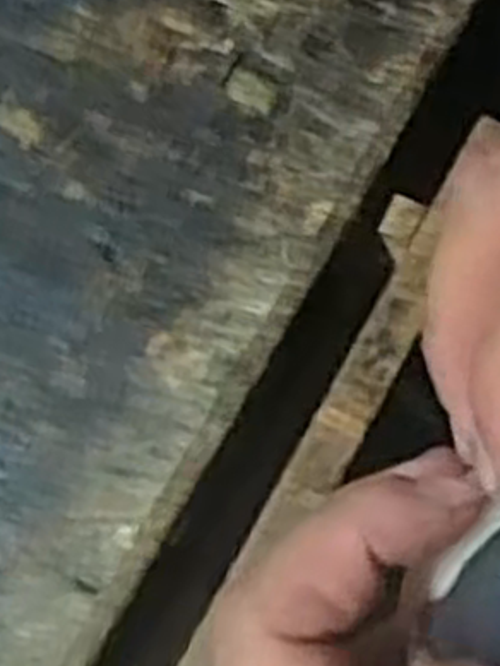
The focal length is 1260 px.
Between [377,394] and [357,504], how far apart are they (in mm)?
182

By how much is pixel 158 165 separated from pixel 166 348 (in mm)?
59

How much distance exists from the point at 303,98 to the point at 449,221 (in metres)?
0.193

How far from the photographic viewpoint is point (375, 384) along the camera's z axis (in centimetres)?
39.3

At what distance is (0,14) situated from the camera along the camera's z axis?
1.333 ft

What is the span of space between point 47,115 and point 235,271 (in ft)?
0.260

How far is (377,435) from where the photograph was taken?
0.391 m

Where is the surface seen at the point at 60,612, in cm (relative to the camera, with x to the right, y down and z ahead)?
(-5.1, 7.5, 36.1)

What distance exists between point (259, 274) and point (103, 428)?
2.53 inches

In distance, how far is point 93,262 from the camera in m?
0.384

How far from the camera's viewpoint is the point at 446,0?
408 millimetres

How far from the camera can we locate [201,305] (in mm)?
381

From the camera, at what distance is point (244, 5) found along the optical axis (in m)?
0.407

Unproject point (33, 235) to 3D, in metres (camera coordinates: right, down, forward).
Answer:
(-0.066, -0.030, 0.387)

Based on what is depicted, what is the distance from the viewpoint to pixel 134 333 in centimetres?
37.8

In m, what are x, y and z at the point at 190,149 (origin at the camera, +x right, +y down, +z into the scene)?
(-0.019, -0.058, 0.394)

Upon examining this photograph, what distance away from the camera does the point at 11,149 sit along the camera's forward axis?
0.394 m
